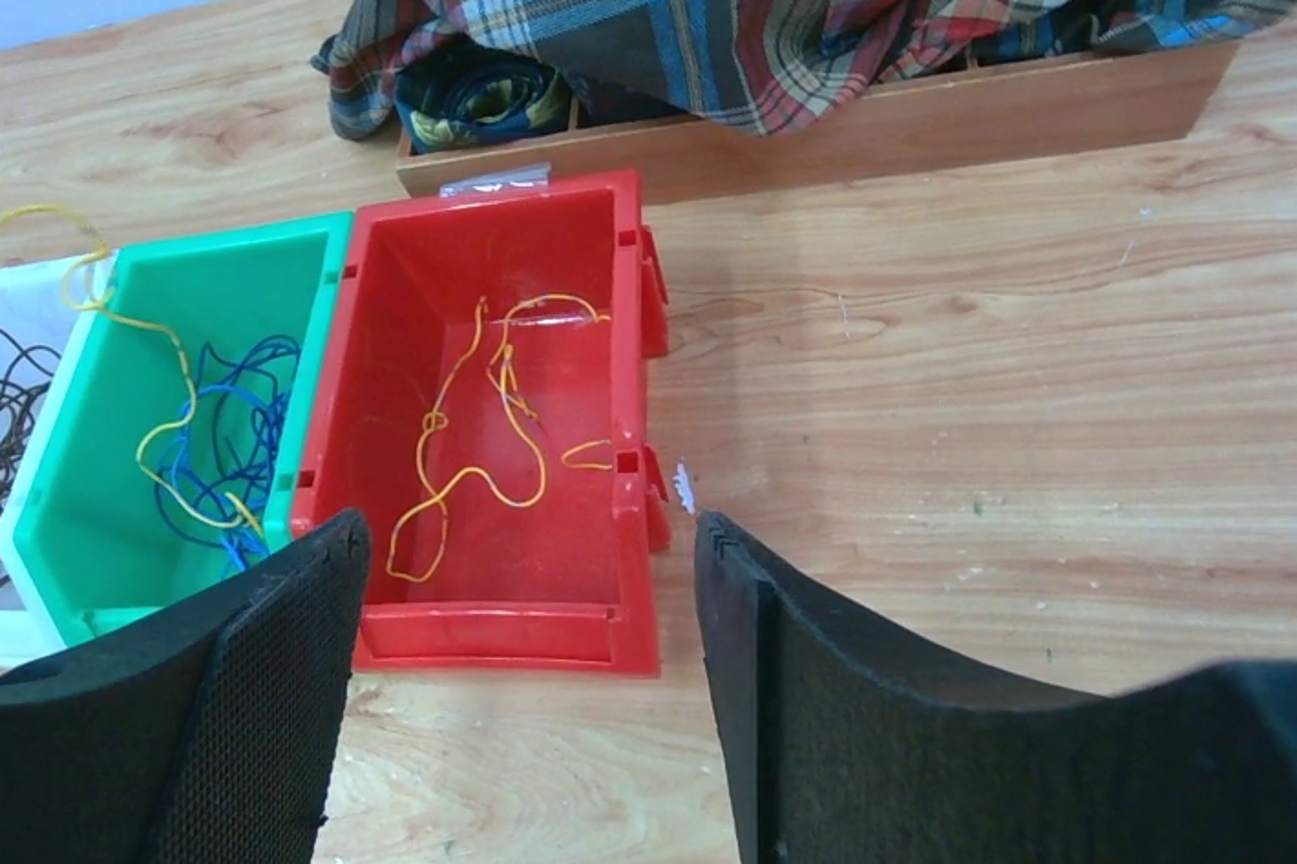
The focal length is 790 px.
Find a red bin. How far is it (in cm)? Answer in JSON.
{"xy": [499, 614], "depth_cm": 26.9}
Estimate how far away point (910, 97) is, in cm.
32.1
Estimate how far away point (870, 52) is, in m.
0.306
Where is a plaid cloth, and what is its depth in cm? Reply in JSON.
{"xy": [757, 63], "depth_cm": 29.3}
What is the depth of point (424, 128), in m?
0.360
